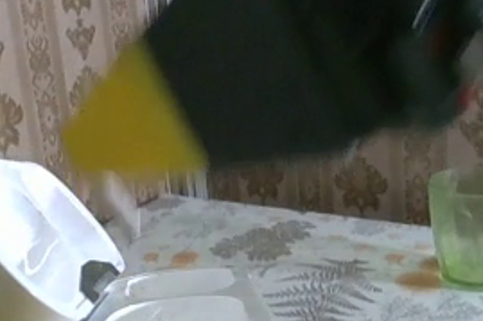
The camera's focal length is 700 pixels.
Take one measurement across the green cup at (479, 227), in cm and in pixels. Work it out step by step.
Physical span: about 11.2 cm
Opposite edges: (479, 167), (479, 289)
Span in the image = 289 - 167 = 122 px
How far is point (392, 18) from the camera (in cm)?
15.4
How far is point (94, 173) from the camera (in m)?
0.174
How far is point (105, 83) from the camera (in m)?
0.161
